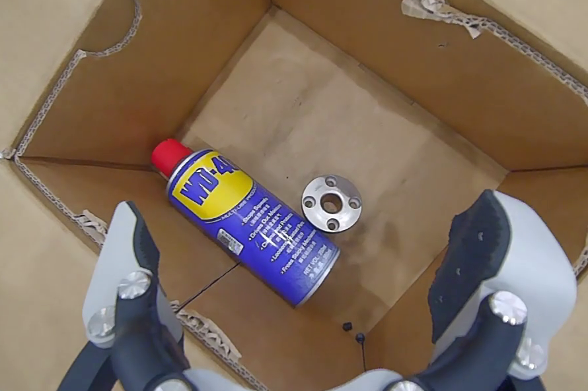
Using only one horizontal arrow key, which one, left or right, walks a crosshair from the round metal flange @ x=330, y=198 onto the red cap @ x=169, y=152?
Options: right | left
left
Which direction, as seen by the camera, would carry the red cap @ x=169, y=152 toward the round metal flange @ x=330, y=198 rather than away from it: right or left?
Options: left | right
right
Would the part of the brown cardboard box @ x=86, y=12 be in the half of this photo touching the neighbouring image if the neighbour went on the left?
Options: yes | no
yes
